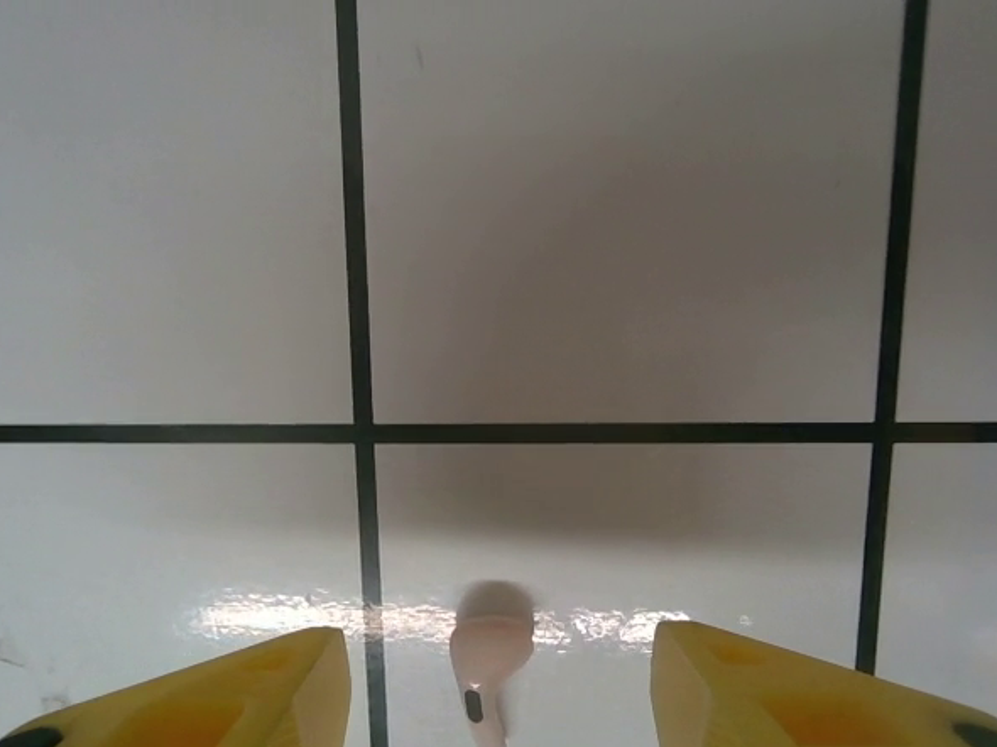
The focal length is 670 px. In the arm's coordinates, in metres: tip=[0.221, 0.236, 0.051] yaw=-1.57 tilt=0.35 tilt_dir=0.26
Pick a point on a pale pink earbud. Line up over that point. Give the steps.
Pale pink earbud: pixel (490, 646)
Going straight down, the gripper lands at: (516, 557)
Gap right in the picture ~ -0.004 m
Gap up in the picture ~ -0.016 m
Picture right, in the arm's axes = (cos(yaw), sin(yaw)) = (cos(-1.57), sin(-1.57)) = (0.001, -1.000)
Picture up, in the arm's axes = (-sin(yaw), cos(yaw)) = (1.000, 0.001)
Move = gap right * picture right + gap up * picture up = -0.004 * (0.001, -1.000) + (-0.016) * (1.000, 0.001) = (-0.016, 0.004) m
Goal = tip + move = (0.221, 0.236) + (-0.016, 0.004) = (0.205, 0.240) m
Length of the move = sqrt((-0.016)**2 + 0.004**2) = 0.016 m
Lined up to begin with (within 0.02 m)? 0.016 < 0.02, so yes
